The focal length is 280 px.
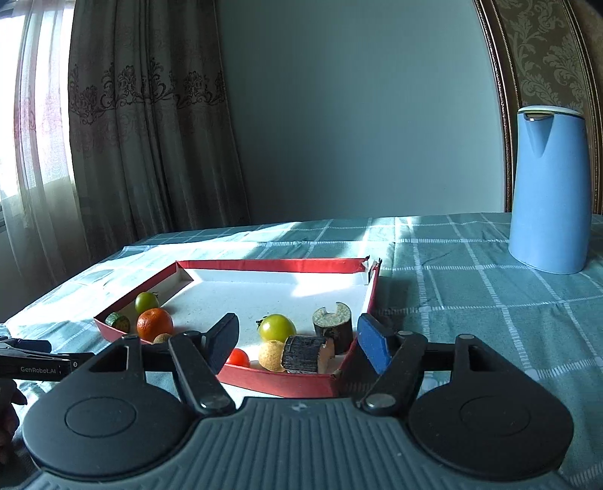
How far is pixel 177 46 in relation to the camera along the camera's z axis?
1012mm

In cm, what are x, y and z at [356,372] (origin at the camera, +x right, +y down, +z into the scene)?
(4.8, 10.0, 21.5)

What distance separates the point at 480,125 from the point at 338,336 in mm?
966

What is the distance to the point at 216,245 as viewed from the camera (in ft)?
1.983

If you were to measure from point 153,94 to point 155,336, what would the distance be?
1.113 meters

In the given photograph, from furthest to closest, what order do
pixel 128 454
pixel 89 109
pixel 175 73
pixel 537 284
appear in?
pixel 175 73, pixel 89 109, pixel 537 284, pixel 128 454

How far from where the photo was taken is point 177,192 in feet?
3.638

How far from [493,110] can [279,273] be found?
3.080 ft

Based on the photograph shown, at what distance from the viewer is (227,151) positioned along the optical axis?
1.373 meters

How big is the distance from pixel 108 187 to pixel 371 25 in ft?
4.026

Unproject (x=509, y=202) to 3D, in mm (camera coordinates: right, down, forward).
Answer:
(690, -157, 722)

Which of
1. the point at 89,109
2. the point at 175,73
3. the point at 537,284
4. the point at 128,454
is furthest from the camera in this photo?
the point at 175,73

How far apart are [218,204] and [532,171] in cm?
128.4

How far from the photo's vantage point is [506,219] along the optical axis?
495 mm

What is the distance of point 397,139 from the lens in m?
0.975

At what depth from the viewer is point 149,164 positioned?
38.66 inches

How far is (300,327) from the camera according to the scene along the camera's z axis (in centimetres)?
28.7

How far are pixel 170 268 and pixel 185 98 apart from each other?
1.087 m

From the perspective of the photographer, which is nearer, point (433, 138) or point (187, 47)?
point (433, 138)

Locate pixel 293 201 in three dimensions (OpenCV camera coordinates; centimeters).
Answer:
(-2.5, -23.5, 132.8)

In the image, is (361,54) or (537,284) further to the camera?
(361,54)

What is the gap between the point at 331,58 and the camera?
3.219 feet
